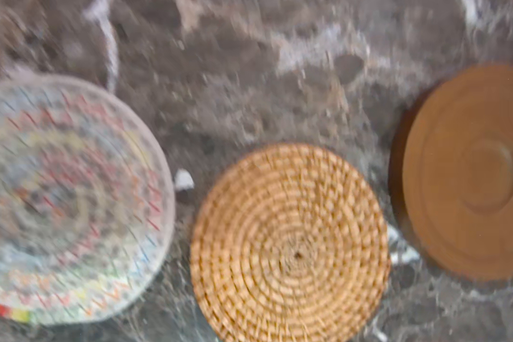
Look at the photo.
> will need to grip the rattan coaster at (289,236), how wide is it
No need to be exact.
0.11 metres.
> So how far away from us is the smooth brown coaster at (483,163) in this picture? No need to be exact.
0.17 metres.
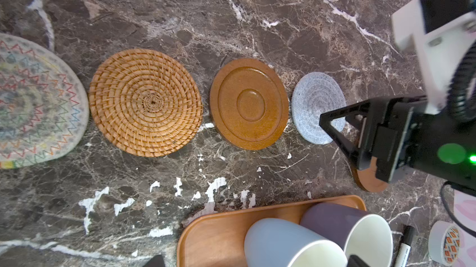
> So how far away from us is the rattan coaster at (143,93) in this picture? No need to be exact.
0.20 metres.
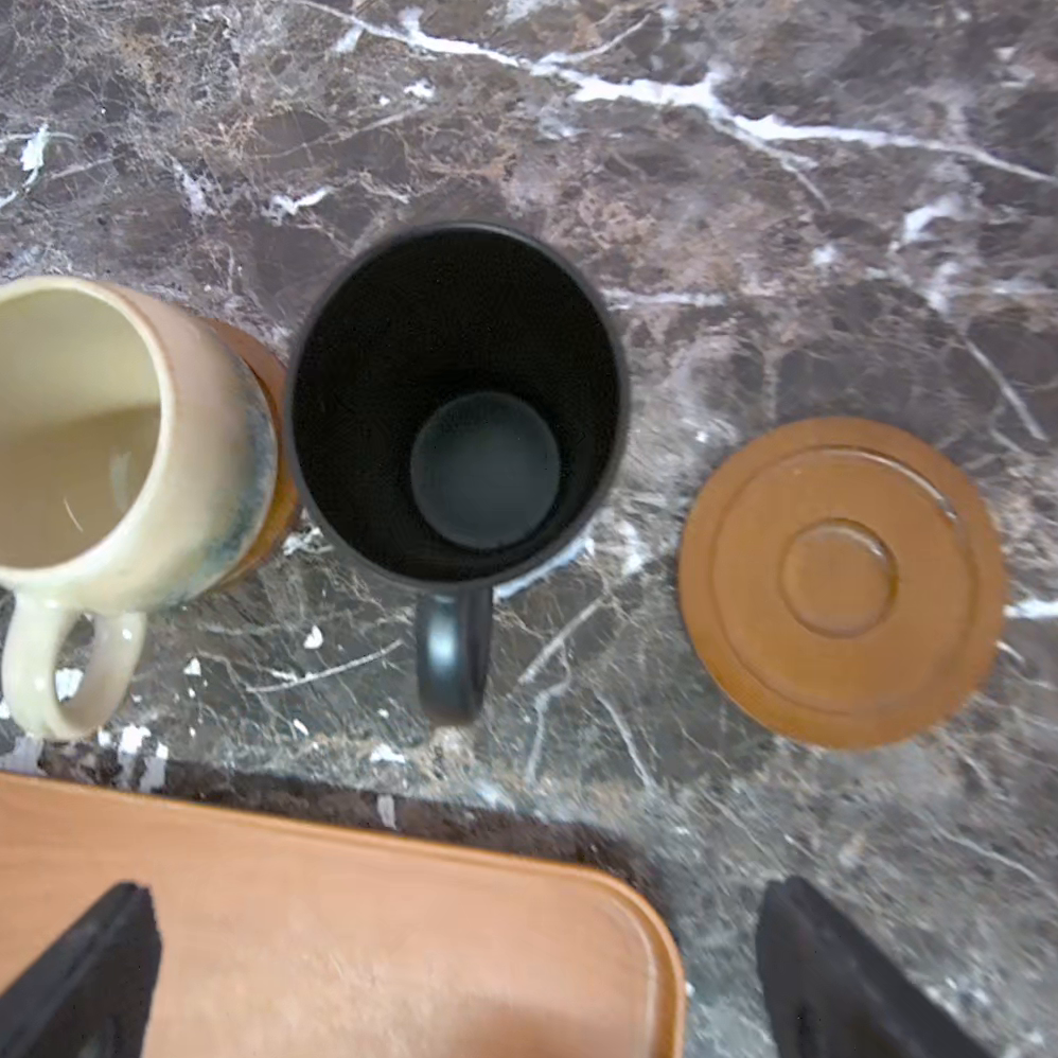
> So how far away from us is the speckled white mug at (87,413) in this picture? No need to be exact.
0.28 metres.
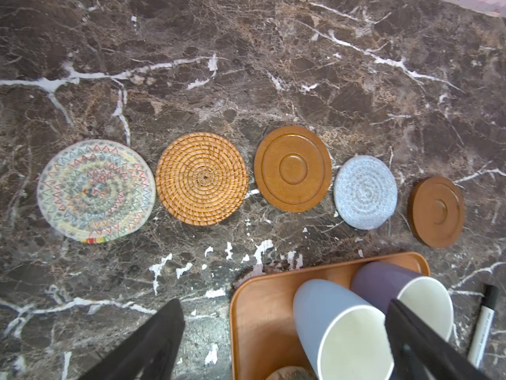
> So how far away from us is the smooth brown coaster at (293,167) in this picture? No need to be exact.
0.29 metres.
